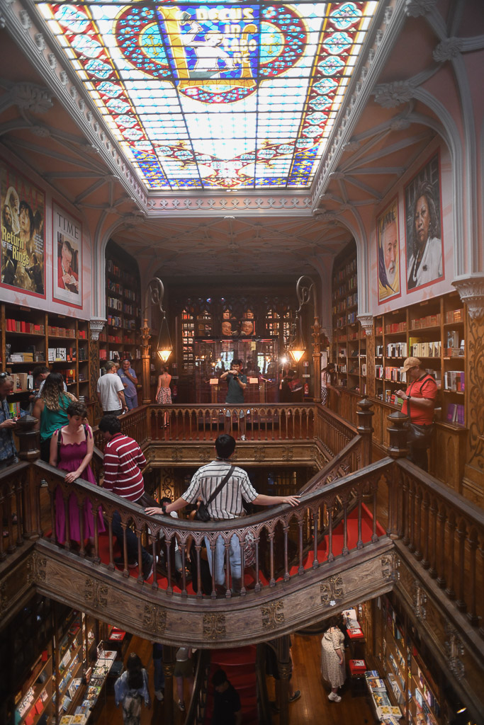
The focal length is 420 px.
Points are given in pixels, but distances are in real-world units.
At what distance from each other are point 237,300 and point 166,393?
23.4 feet

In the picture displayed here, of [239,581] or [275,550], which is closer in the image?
[239,581]

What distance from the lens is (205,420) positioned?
8492mm

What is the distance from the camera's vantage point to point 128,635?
7.36 meters

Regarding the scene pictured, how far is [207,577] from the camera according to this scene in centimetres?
349

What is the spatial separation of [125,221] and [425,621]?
28.2 ft

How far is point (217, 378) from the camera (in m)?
10.2

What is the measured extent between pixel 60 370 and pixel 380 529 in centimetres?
623

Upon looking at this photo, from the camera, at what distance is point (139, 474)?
3.84 metres

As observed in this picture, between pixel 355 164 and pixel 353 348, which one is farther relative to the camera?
pixel 353 348

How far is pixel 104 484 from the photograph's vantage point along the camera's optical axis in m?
3.82

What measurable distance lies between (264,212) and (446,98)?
4.97 metres

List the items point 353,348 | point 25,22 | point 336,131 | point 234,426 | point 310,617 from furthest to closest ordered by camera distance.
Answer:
1. point 353,348
2. point 234,426
3. point 336,131
4. point 25,22
5. point 310,617

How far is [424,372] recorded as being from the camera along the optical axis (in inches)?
218

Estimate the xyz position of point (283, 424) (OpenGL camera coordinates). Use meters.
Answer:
(0.92, -1.39, -9.47)

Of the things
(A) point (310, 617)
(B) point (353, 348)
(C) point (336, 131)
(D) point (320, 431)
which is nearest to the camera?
(A) point (310, 617)

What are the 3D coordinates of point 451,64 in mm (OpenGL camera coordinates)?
(2103, 2995, -4223)

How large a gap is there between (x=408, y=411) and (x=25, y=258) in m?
5.61

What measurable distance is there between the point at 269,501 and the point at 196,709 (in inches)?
119

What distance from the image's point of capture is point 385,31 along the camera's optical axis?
4.11 meters

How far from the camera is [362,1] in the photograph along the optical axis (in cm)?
405

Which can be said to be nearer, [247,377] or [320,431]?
[320,431]

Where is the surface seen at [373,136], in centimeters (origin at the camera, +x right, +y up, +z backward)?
(183, 315, -589)
